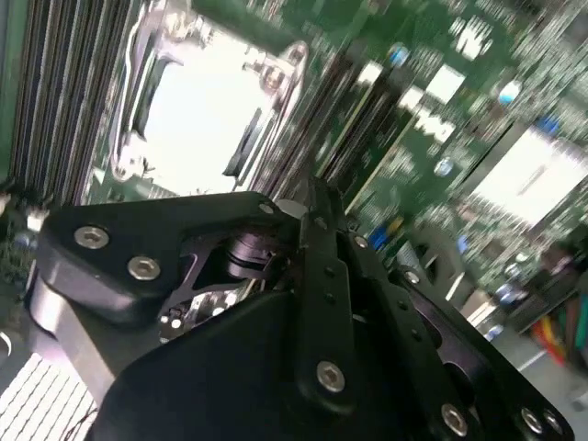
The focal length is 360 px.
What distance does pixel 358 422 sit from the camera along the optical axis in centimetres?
6.3

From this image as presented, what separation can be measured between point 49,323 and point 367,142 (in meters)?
0.15

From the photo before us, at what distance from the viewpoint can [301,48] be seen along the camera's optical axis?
0.16m

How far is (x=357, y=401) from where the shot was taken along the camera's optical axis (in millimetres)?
61

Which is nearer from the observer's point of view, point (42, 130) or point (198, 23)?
point (198, 23)

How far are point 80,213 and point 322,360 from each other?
0.06 meters

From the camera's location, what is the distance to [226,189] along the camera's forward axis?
0.19 m

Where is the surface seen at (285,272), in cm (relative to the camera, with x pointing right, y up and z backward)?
(-0.2, -1.5, -10.2)

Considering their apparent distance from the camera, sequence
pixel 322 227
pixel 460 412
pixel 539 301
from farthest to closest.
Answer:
1. pixel 539 301
2. pixel 322 227
3. pixel 460 412

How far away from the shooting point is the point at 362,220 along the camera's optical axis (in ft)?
0.68

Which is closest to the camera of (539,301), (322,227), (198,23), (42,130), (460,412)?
(460,412)

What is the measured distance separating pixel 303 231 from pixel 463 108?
0.11 metres

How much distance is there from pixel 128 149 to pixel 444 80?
157 millimetres

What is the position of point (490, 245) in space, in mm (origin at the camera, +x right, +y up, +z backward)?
(117, -16, -215)

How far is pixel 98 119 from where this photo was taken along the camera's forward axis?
0.18m

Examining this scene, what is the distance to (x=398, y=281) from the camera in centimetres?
11.7

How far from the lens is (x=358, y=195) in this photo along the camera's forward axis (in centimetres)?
17.1

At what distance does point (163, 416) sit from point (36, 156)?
0.19 metres

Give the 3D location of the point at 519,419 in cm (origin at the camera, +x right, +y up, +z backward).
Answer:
(4.9, -4.3, -7.8)

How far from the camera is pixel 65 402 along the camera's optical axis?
202 millimetres

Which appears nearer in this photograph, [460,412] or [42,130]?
[460,412]

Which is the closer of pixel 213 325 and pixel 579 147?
pixel 213 325

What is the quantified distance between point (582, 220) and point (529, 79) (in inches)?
3.72
